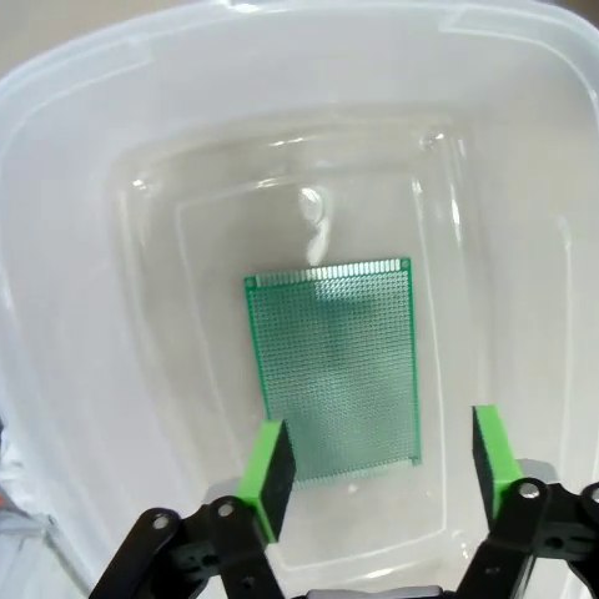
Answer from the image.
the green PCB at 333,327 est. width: 3.2 inches
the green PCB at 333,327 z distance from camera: 8.7 inches
